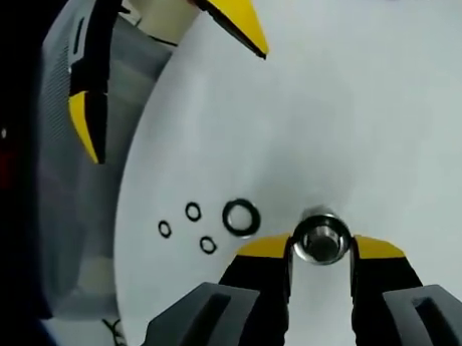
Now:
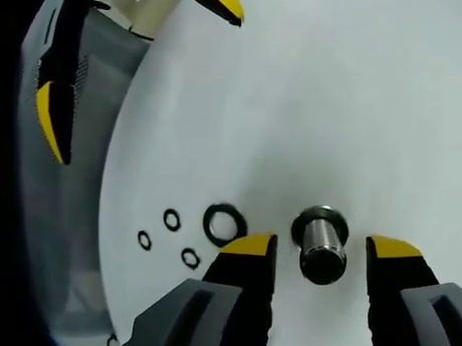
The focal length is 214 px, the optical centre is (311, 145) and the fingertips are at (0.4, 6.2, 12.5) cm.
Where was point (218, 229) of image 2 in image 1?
[235, 220]
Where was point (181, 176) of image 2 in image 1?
[203, 174]
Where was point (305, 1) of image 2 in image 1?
[317, 23]
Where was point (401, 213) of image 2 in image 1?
[390, 216]
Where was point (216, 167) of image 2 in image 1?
[235, 168]
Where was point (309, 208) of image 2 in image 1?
[315, 211]
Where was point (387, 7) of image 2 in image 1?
[390, 32]
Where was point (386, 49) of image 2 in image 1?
[385, 73]
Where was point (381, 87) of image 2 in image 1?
[378, 107]
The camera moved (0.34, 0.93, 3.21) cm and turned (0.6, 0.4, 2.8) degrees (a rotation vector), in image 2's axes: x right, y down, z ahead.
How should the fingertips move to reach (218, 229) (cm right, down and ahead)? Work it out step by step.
Same point in image 1: (235, 220)
Lens distortion: too large to triangulate
Depth ~ 13.8 cm
Right of the camera ~ -6.9 cm
Down from the camera ~ 6.2 cm
Offset = (right, down, depth) - fingertips = (-6.9, 6.2, 13.8) - (0.4, 6.2, 12.5) = (-7.3, 0.0, 1.3) cm
Between the fingers? no
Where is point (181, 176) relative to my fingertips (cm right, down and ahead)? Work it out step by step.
Same point in image 1: (203, 174)
Lens distortion: too large to triangulate
Depth ~ 14.4 cm
Right of the camera ~ -10.2 cm
Down from the camera ~ 2.4 cm
Offset = (right, down, depth) - fingertips = (-10.2, 2.4, 14.4) - (0.4, 6.2, 12.5) = (-10.6, -3.8, 1.9) cm
Between the fingers? no
